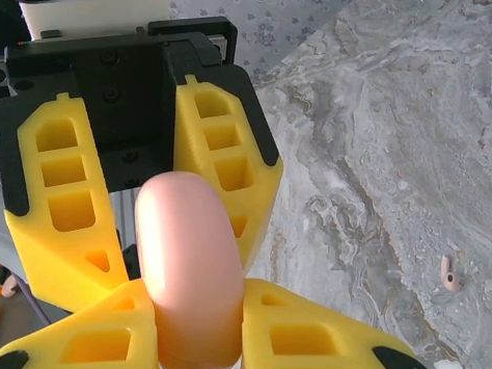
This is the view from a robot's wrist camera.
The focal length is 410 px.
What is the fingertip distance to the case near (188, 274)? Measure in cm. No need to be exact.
2 cm

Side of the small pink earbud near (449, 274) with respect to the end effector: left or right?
right

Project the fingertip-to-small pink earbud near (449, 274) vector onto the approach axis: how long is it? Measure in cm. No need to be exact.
19 cm

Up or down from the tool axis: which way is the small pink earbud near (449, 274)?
down

